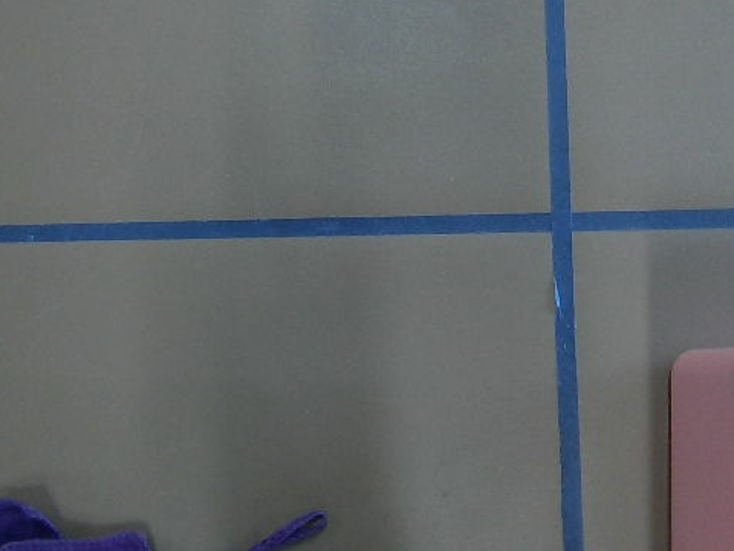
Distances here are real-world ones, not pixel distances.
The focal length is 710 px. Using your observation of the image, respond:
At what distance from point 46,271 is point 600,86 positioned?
31.9cm

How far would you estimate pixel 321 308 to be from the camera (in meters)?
0.380

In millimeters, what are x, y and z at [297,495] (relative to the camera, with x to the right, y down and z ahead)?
(-37, 116, 377)

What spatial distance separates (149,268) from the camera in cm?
38.6

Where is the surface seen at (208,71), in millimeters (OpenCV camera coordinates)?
(-89, -115, 389)

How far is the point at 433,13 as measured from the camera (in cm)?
38.4

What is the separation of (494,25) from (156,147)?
7.79 inches

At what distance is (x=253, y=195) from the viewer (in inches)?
15.15

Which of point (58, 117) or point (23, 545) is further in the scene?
point (58, 117)

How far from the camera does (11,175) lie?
1.291 ft

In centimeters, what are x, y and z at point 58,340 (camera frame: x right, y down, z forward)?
(-17.1, 3.6, 38.8)

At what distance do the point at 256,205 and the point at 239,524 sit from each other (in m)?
0.170

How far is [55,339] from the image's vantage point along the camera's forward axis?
1.272ft

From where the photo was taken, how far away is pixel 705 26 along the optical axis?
1.230 ft

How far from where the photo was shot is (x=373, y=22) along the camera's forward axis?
0.385 meters

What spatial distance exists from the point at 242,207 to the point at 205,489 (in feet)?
0.501

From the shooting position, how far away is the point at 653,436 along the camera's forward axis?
368 millimetres

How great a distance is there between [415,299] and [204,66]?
0.575 ft

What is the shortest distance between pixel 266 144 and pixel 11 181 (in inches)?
5.87
